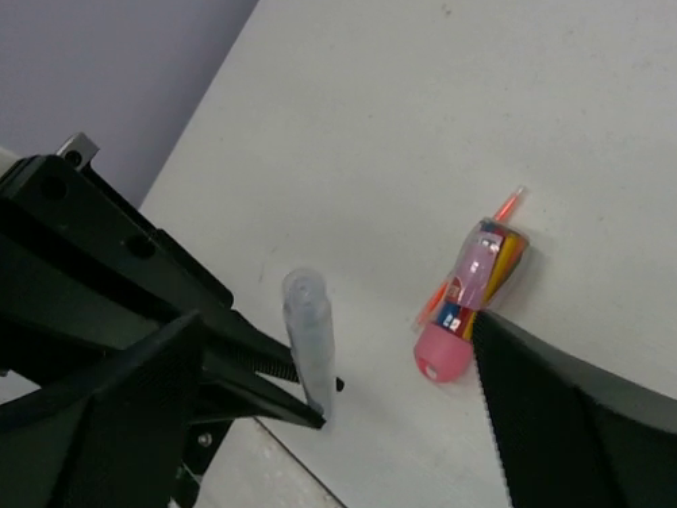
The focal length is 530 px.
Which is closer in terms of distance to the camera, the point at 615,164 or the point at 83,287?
the point at 83,287

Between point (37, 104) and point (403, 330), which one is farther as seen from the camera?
point (37, 104)

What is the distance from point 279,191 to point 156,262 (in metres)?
0.431

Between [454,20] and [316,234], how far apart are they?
10.28 inches

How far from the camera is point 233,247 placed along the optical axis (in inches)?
24.22

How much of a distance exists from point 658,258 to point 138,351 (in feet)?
1.254

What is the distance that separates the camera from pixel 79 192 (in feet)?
0.570

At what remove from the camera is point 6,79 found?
0.605 m

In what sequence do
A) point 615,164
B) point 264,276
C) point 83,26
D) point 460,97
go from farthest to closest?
point 83,26
point 264,276
point 460,97
point 615,164

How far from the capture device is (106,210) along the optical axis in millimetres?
177

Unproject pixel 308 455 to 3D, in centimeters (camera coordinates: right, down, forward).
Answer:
(-2.7, 18.3, 48.5)

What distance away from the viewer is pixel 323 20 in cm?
64.6

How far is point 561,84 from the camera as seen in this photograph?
45.5cm

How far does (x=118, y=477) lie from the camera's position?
9.3 cm

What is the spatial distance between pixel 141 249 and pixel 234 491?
1.321ft

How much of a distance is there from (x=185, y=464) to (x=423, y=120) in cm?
42.0

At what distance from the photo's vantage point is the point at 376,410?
462 millimetres

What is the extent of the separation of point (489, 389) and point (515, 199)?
34.2 centimetres

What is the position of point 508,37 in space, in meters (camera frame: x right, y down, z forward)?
(0.162, -0.206, 0.498)

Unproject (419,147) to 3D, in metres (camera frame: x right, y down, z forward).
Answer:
(0.079, -0.103, 0.516)

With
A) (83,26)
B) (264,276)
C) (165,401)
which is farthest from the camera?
(83,26)

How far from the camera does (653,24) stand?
1.400 ft

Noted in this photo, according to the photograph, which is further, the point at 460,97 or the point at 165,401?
the point at 460,97
